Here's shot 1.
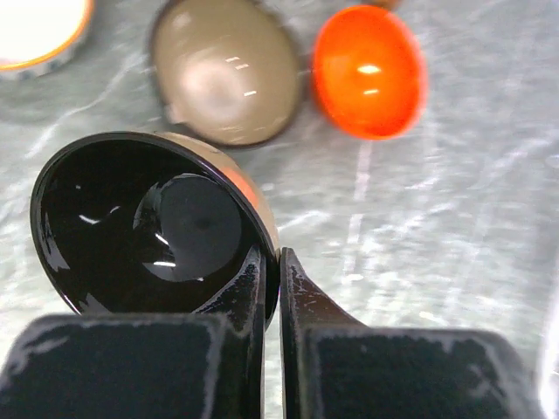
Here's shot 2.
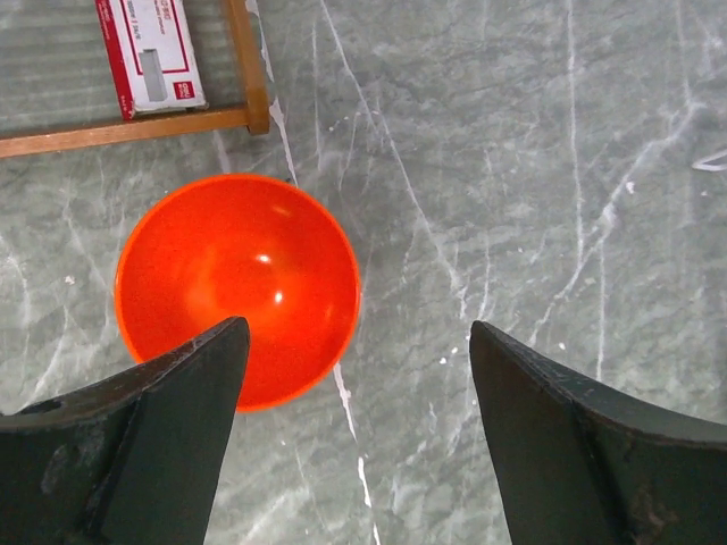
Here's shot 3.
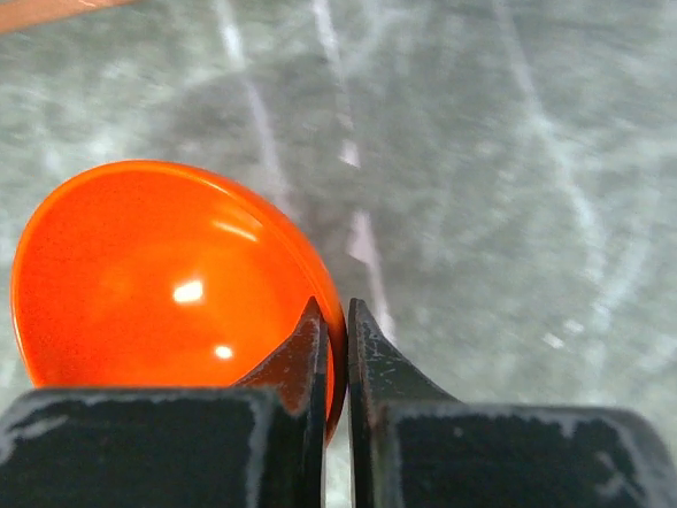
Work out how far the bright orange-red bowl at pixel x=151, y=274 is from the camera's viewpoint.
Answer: 16.1 cm
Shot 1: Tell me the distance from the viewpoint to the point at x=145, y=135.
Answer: 13.0 cm
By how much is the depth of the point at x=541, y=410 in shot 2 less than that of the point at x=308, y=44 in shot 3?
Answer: 9.4 cm
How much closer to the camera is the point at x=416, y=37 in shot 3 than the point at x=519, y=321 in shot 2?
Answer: 12.7 cm
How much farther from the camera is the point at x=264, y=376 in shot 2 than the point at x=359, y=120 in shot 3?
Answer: 3.8 cm
